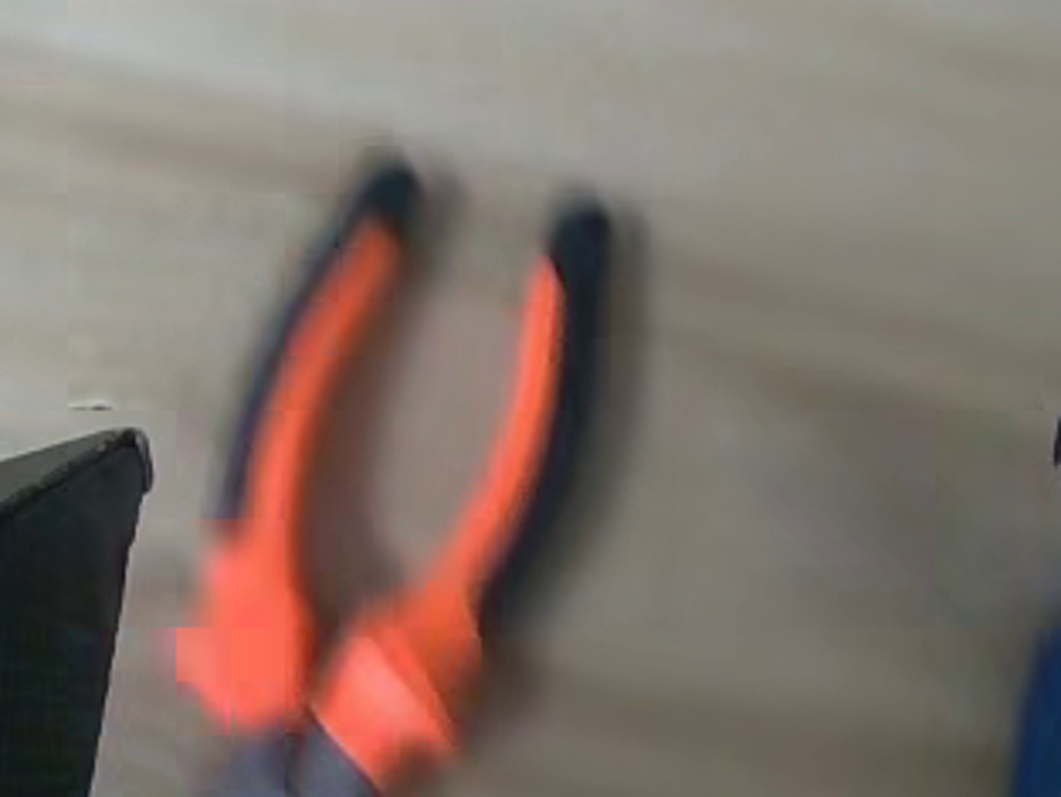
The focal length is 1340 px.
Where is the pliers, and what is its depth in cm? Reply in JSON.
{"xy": [333, 737], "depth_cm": 18.7}
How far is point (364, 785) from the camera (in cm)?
18.8
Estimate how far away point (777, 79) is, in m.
0.260
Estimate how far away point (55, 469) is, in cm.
9.1
